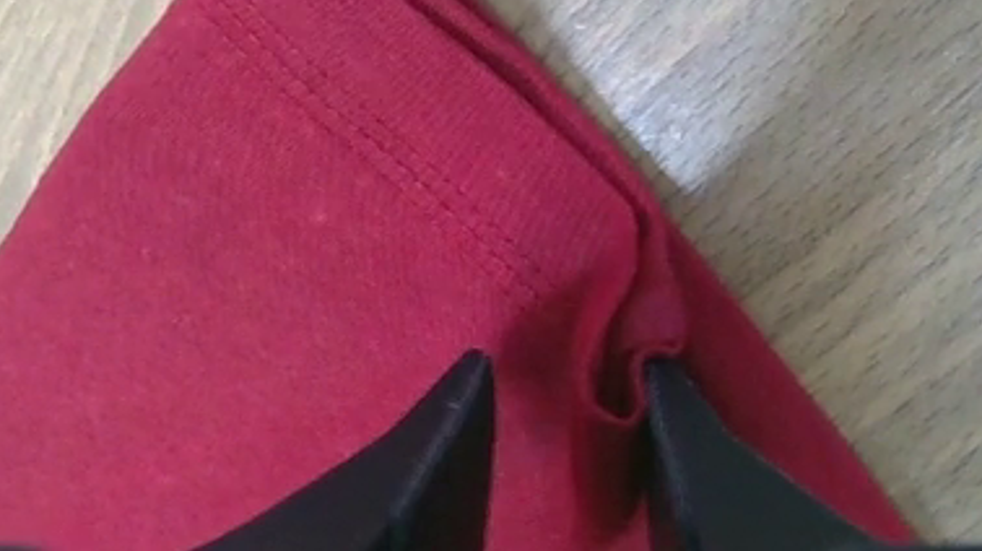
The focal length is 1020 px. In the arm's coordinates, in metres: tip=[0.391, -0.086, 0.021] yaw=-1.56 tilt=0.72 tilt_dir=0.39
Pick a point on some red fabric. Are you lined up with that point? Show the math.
Red fabric: at (328, 188)
Where the gripper would land if lowered vertically: (563, 374)
Gap right in the picture ≈ -0.039 m
Gap up in the picture ≈ 0.026 m
Picture right, in the arm's axes = (cos(yaw), sin(yaw)) = (cos(-1.56), sin(-1.56)) = (0.011, -1.000)
Picture up, in the arm's axes = (-sin(yaw), cos(yaw)) = (1.000, 0.011)
Move = gap right * picture right + gap up * picture up = -0.039 * (0.011, -1.000) + 0.026 * (1.000, 0.011) = (0.026, 0.039) m
Goal = tip + move = (0.391, -0.086) + (0.026, 0.039) = (0.417, -0.047) m
Distance to move = sqrt(0.026^2 + 0.039^2) = 0.047 m
Lined up (within 0.02 m)? 0.047 >= 0.02, so no
